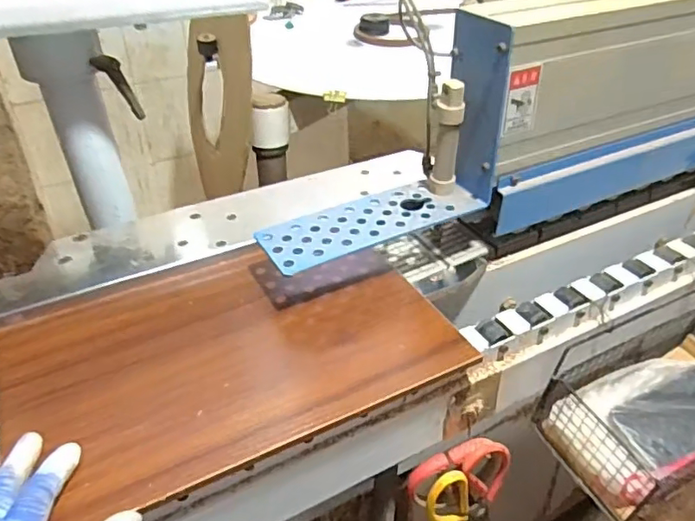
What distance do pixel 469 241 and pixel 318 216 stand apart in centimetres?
18.7

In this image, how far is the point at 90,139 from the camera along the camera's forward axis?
68.0 cm

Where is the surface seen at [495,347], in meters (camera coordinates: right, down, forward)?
(0.138, 0.081, 0.533)

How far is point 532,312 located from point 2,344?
1.585 feet

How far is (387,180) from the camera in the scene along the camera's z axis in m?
0.73

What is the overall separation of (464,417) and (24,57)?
0.59 m

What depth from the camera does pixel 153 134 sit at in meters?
2.23

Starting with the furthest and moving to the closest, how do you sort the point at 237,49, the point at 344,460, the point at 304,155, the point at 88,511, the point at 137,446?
the point at 304,155 → the point at 237,49 → the point at 344,460 → the point at 137,446 → the point at 88,511

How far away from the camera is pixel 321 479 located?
0.49 meters

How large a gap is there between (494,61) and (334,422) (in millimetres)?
346

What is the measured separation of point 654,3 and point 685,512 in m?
1.27

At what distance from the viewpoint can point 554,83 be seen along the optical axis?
572mm

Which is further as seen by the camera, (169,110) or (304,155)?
(304,155)

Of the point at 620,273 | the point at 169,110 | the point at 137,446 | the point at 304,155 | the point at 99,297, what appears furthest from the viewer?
the point at 304,155

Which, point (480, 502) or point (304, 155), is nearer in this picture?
point (480, 502)

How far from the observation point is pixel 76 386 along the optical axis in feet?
1.57

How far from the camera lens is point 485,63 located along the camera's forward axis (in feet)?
1.74

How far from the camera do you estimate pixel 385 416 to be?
1.609 ft

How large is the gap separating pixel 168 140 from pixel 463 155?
188.0 centimetres

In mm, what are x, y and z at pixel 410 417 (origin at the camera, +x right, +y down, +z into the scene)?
(56, 139, 509)

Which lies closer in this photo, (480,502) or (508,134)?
(508,134)

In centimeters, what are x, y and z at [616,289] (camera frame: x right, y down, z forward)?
(27.9, 3.0, 59.1)

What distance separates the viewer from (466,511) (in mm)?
599
